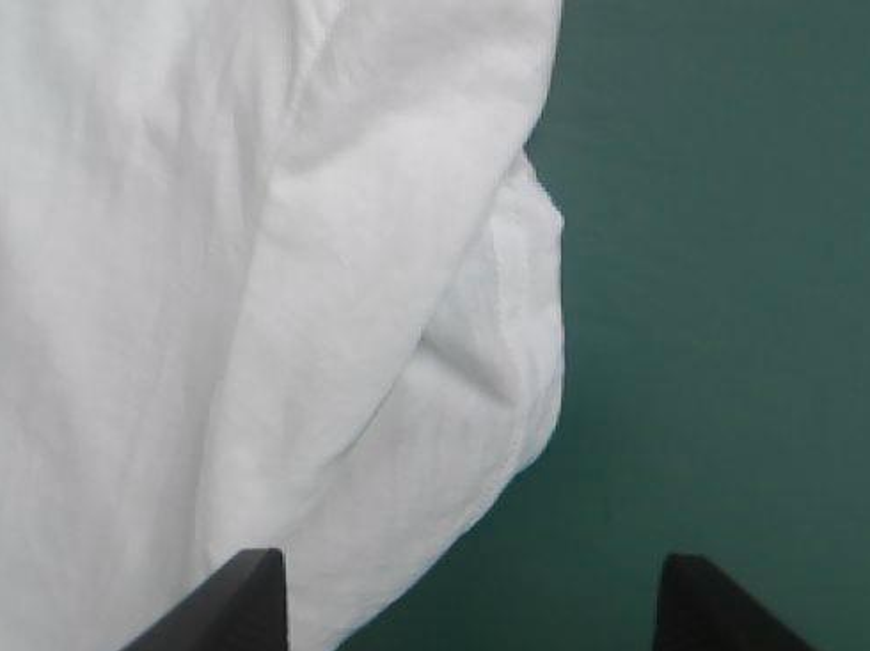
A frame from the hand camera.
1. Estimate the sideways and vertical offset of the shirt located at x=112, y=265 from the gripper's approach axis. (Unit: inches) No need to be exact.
left 3 in and up 1 in
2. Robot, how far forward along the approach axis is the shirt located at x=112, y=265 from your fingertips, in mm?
about 105 mm
